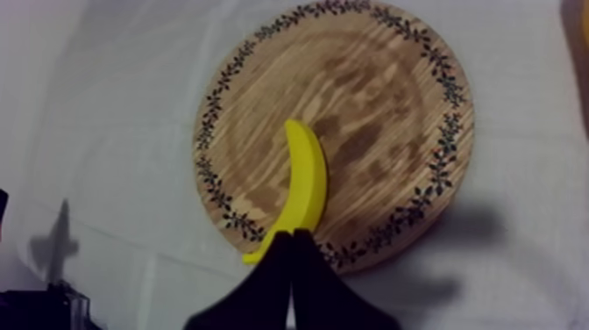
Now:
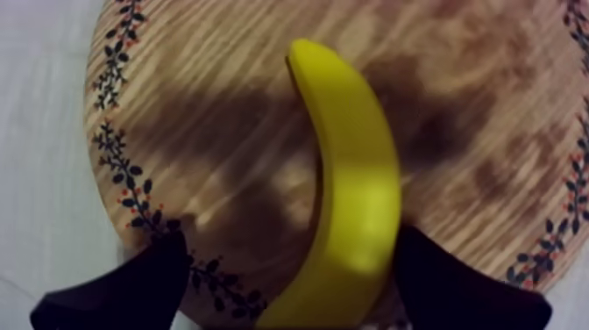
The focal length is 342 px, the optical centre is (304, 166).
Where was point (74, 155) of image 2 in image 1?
[185, 173]
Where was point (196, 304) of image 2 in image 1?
[234, 235]
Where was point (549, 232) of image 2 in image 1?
[418, 194]
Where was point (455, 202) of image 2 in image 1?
[358, 182]
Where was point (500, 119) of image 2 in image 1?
[384, 138]
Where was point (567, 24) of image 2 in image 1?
[434, 74]
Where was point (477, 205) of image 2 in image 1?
[371, 183]
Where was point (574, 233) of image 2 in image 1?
[438, 195]
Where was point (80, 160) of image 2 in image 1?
[188, 175]
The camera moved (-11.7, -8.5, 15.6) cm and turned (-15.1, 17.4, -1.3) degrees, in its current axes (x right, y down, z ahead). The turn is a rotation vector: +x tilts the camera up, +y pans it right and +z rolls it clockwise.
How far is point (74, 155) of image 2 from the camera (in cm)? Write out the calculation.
Same point in image 1: (185, 173)
Lens distortion: too large to triangulate
Depth by eye ≈ 16.6 cm
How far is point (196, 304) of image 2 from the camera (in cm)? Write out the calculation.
Same point in image 1: (234, 235)
Lens distortion: too large to triangulate
Depth by eye ≈ 15.1 cm
